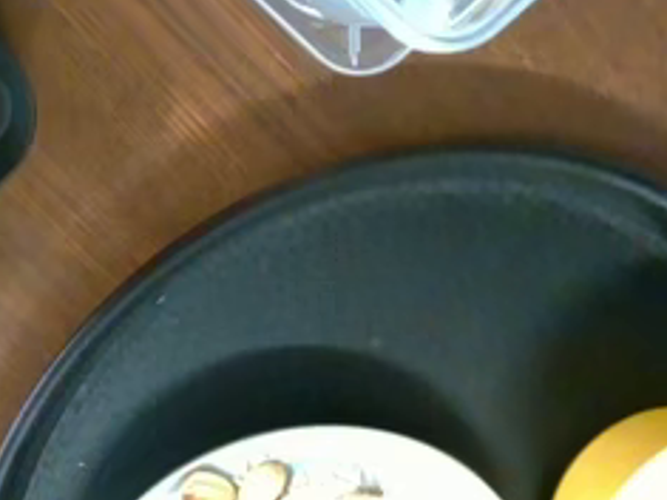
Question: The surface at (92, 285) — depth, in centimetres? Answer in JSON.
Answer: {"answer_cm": 31.9}

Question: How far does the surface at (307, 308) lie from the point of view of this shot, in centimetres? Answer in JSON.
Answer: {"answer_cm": 33.9}

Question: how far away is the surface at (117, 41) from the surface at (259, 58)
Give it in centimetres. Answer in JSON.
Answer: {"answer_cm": 5.0}

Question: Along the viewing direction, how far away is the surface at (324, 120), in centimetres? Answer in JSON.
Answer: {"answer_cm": 33.1}

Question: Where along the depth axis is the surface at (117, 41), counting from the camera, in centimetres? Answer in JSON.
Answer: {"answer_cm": 30.6}

